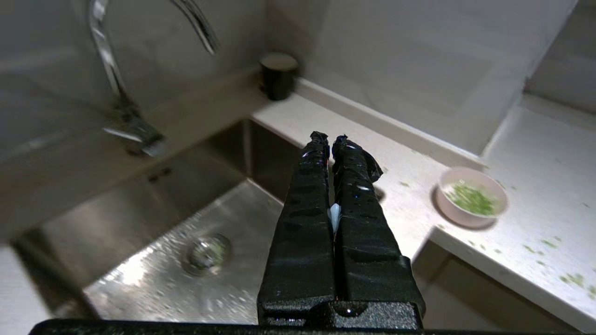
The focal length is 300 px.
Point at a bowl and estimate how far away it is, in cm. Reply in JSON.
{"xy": [475, 178], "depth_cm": 58.2}
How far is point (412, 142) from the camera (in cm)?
68.3
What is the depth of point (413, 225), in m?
0.535
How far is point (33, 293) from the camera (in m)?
0.413
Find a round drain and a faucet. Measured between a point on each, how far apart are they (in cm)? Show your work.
Round drain: pixel (207, 252), depth ≈ 70.6 cm
Faucet: pixel (143, 137), depth ≈ 53.7 cm
Difference in the image plane ≈ 25.8 cm
Depth difference = 70.6 − 53.7 = 16.9 cm
Distance = √(difference in the image plane² + depth difference²) = √(25.8² + 16.9²) = 30.8 cm
